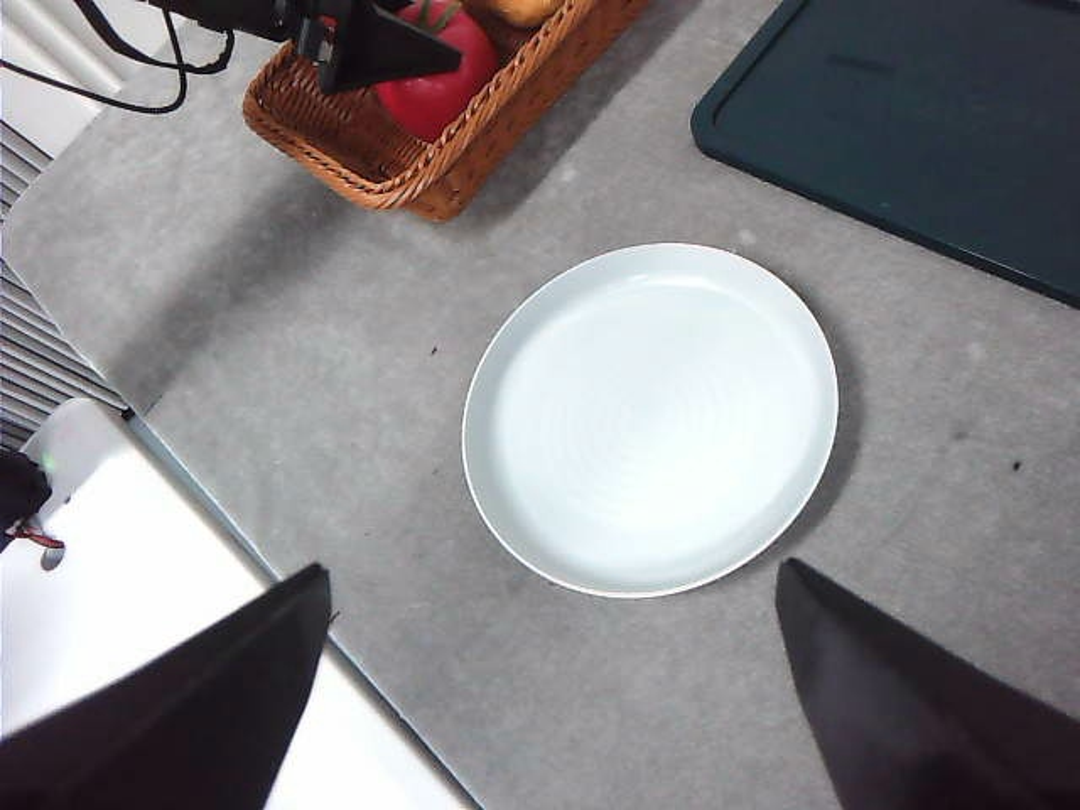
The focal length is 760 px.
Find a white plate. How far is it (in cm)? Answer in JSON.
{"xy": [650, 422], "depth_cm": 38.0}
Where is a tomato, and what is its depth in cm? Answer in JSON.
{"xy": [429, 95], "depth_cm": 46.7}
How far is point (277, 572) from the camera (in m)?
0.428
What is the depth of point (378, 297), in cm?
48.7
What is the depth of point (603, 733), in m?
0.333
